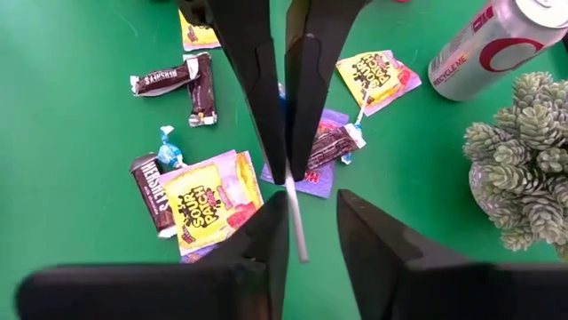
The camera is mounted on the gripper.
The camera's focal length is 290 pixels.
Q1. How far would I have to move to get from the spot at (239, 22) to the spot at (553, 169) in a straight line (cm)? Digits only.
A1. 24.4

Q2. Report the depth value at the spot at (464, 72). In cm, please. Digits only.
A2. 29.0

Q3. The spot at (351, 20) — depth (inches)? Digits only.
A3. 3.8

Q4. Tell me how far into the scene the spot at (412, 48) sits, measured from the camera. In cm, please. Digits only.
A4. 35.7

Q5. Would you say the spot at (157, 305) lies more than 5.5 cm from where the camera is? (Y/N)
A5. N.

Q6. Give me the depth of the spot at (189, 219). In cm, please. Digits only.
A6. 27.4

